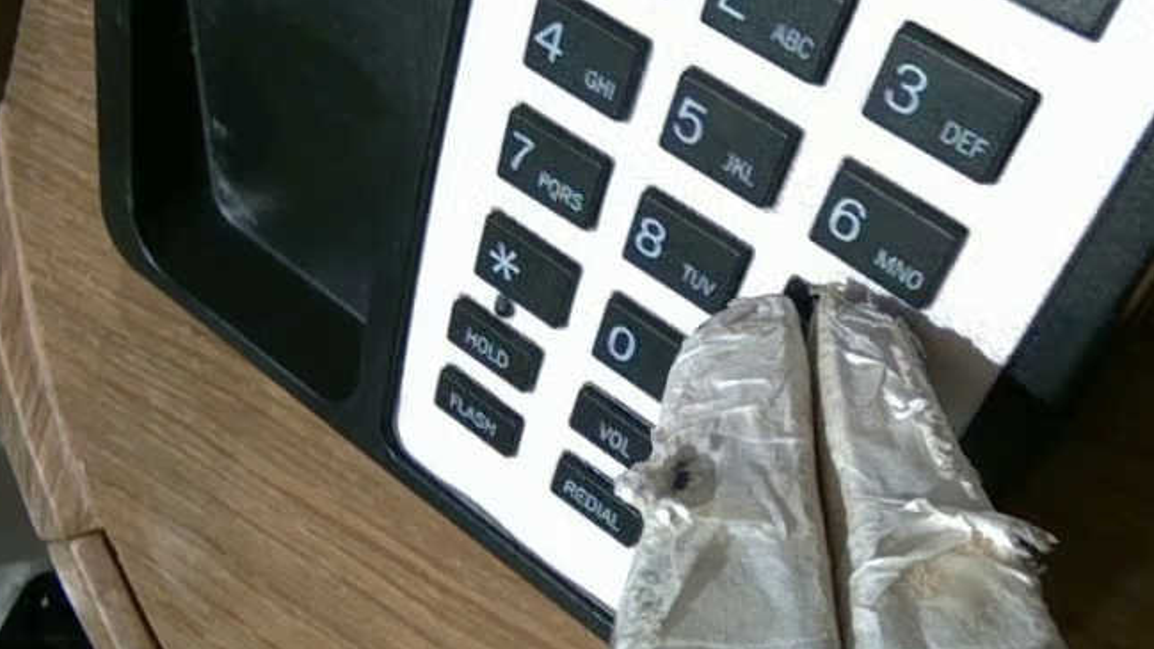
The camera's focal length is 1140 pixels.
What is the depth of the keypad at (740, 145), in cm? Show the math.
Physical span ~ 1.5 cm
Edges: (671, 106), (787, 172)
Apparent span = sqrt((787 - 671)**2 + (172 - 106)**2) = 133 px
Depth = focal length * physical span / apparent span = 1140 * 1.5 / 133 = 12.9 cm
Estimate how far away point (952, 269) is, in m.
0.115
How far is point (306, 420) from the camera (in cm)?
23.3
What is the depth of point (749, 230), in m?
0.125
